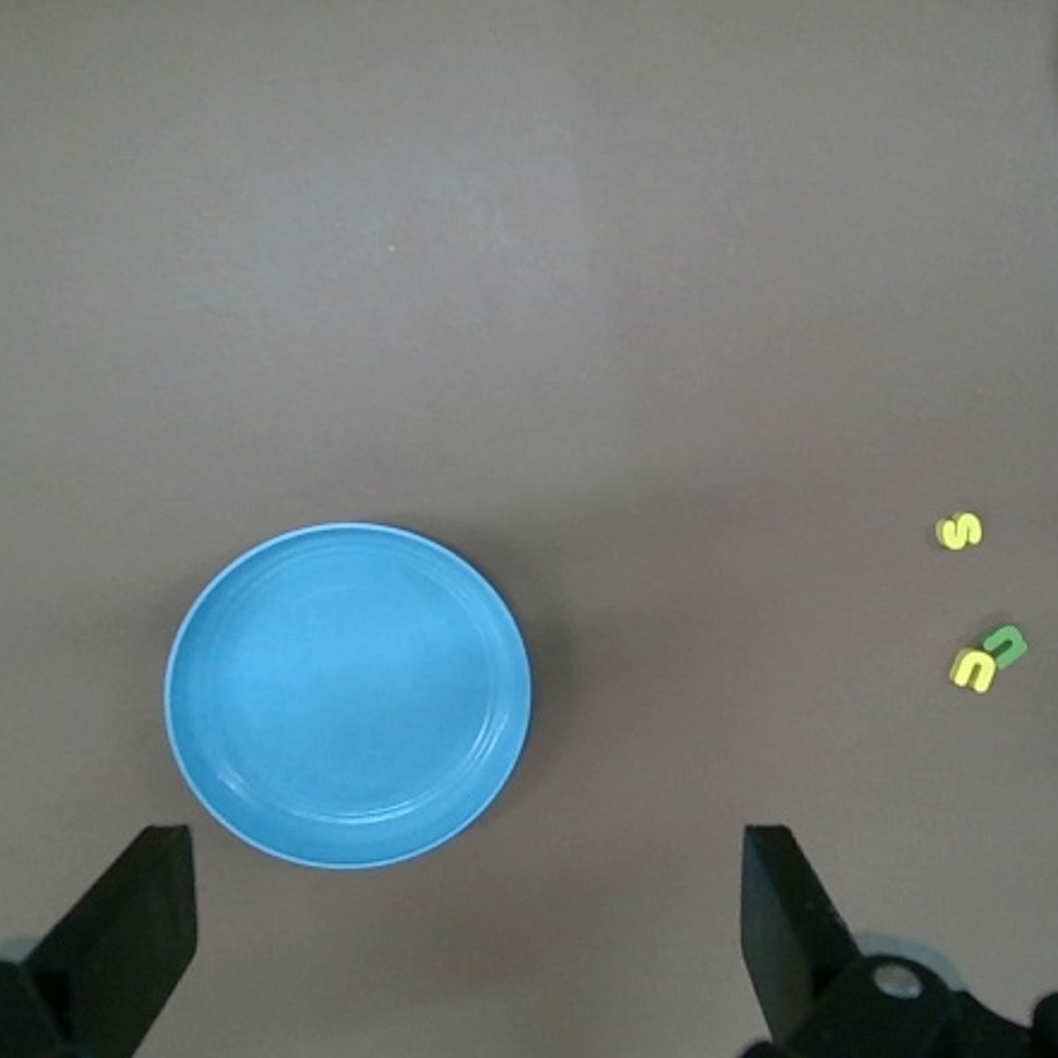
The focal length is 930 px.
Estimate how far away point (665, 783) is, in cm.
56.6
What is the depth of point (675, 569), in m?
0.549
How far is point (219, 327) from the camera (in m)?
0.501
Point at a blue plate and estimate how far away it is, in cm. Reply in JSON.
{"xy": [349, 668], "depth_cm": 52.8}
